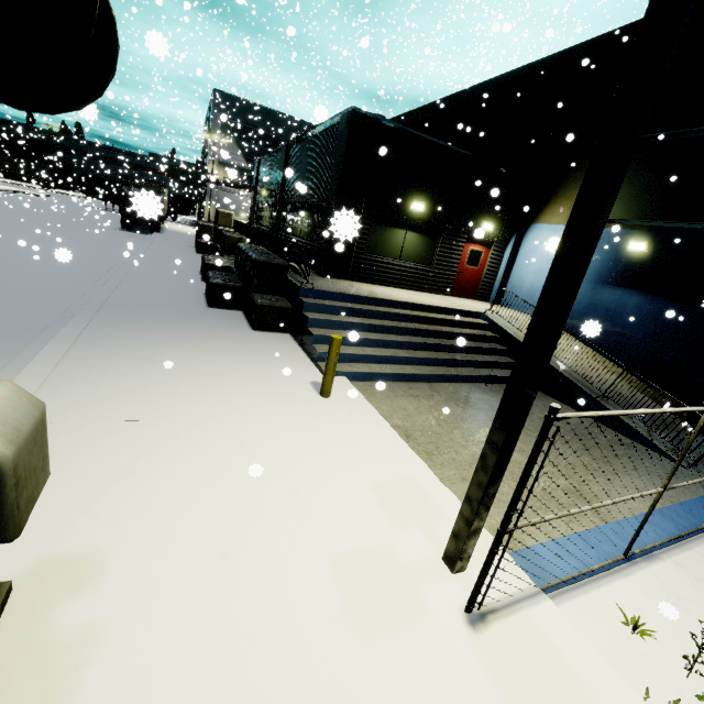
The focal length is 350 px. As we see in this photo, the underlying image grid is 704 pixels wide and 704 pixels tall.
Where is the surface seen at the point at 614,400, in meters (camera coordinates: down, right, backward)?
(1.19, 6.35, -8.52)

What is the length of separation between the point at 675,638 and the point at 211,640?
431 cm

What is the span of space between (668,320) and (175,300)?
14564 mm

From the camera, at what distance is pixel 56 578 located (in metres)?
2.65

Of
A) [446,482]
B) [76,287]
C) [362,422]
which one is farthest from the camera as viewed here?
[76,287]

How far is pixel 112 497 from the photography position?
11.2 ft

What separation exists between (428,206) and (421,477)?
35.3ft

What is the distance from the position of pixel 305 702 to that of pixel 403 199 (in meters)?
12.7

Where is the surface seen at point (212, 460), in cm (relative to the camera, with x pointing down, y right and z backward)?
(131, -168, -425)

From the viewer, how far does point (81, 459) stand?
3820 mm

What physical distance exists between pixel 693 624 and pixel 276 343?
805cm

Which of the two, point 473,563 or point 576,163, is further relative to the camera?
point 576,163

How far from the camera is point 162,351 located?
692 cm

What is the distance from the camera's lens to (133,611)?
2553 mm

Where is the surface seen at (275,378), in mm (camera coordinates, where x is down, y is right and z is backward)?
(521, -1477, -6801)

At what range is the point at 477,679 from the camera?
2.59 meters

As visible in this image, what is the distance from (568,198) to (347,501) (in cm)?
1431

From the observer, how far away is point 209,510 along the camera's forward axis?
11.6 ft

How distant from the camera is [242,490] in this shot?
3.88 meters

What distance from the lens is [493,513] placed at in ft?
15.1

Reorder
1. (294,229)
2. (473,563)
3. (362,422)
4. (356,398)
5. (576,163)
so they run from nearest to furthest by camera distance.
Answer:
1. (473,563)
2. (362,422)
3. (356,398)
4. (576,163)
5. (294,229)

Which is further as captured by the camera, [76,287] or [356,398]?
[76,287]

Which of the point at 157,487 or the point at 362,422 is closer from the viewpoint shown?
the point at 157,487
